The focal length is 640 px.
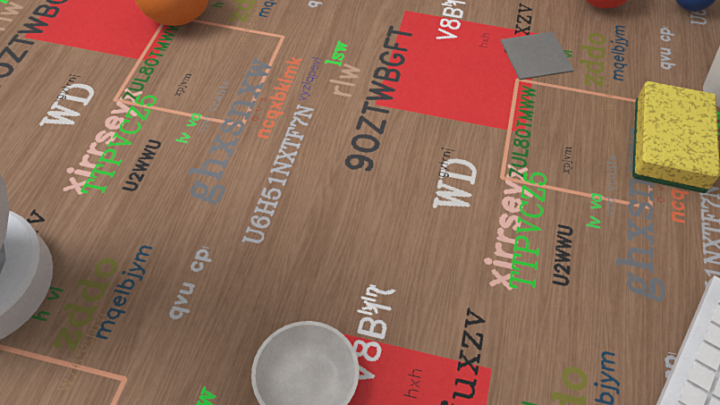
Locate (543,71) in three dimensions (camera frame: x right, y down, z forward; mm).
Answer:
(193, -138, 673)

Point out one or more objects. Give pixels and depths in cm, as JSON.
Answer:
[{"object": "tile", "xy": [537, 55], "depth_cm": 68.6}, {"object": "bowl", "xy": [305, 373], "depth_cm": 49.1}]

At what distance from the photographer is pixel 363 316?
20.51 inches

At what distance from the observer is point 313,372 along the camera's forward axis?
491 millimetres

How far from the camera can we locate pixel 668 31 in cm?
71.1

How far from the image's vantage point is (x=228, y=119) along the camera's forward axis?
2.089 ft

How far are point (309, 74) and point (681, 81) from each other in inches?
15.28

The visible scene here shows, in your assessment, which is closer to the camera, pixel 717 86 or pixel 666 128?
pixel 666 128

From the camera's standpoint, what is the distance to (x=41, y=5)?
72.8cm

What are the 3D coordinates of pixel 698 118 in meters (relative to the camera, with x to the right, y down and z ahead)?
(0.319, -0.079, 0.602)

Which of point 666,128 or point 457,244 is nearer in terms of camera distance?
point 457,244

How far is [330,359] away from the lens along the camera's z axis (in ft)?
1.628

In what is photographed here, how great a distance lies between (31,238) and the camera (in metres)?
0.521

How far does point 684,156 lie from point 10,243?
1.906 ft

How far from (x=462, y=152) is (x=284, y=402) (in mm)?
285

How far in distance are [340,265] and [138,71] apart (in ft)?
1.026

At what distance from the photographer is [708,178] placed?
0.571 meters

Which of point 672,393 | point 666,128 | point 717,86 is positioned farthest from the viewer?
point 717,86
